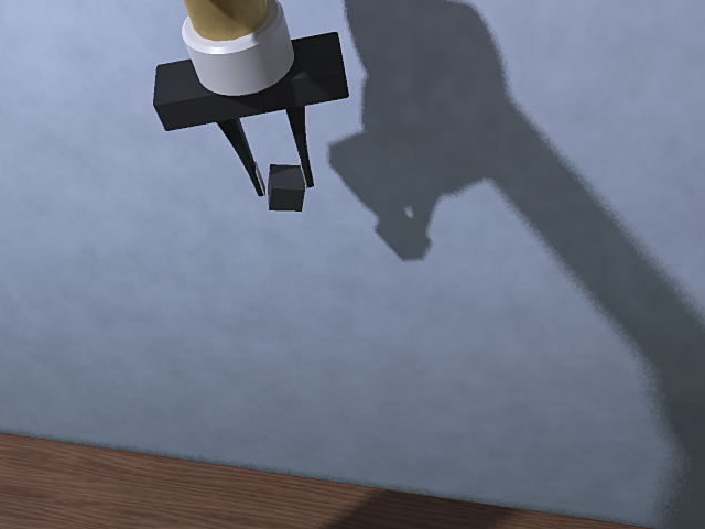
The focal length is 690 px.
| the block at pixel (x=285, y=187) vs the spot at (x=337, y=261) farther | The spot at (x=337, y=261) |
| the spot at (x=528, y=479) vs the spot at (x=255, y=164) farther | The spot at (x=528, y=479) |
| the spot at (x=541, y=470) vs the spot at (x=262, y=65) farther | The spot at (x=541, y=470) |
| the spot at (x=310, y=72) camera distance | 19 inches |
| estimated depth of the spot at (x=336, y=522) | 20 inches |
